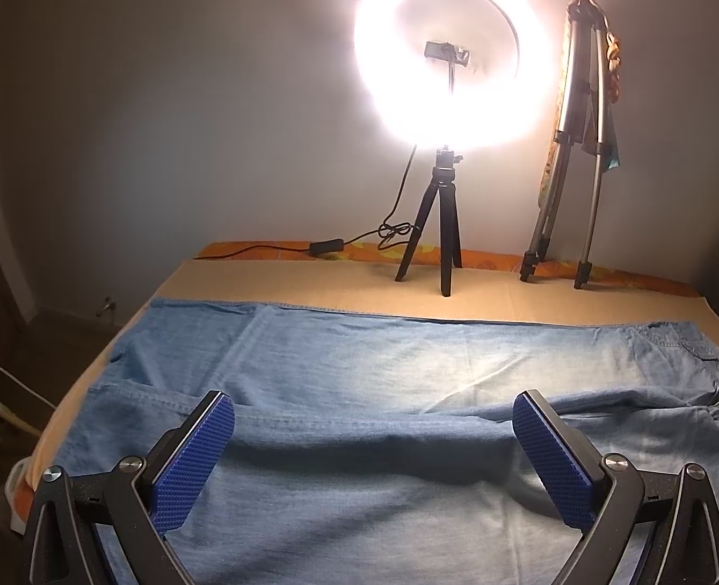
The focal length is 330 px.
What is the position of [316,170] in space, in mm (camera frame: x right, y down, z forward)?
(-76, -213, 551)

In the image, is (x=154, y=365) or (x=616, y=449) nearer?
(x=616, y=449)

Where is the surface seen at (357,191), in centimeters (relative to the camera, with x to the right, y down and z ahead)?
(-0.4, -17.6, 56.2)

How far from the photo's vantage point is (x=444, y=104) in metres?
0.39

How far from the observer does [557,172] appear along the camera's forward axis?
445 millimetres

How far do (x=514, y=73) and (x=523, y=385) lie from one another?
406 mm

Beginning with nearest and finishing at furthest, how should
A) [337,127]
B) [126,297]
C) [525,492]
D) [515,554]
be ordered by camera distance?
[515,554]
[525,492]
[337,127]
[126,297]

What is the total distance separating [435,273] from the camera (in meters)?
0.53

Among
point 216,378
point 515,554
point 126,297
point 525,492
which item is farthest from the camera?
point 126,297

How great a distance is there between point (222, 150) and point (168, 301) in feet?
0.97

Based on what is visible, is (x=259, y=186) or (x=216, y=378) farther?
(x=259, y=186)

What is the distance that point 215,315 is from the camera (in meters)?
0.43

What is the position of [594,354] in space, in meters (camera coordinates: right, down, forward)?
(0.317, 0.083, 0.363)

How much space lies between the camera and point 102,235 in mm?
690

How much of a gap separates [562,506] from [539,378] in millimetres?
312

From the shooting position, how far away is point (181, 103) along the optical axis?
495mm

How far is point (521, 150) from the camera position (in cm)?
47.3

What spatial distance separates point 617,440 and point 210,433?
13.74 inches

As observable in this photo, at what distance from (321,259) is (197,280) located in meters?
0.22

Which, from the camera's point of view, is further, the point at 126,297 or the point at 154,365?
the point at 126,297

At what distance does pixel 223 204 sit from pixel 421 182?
38.4 cm

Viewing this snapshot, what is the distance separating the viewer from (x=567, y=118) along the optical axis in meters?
0.38

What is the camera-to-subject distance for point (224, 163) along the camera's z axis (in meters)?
0.56
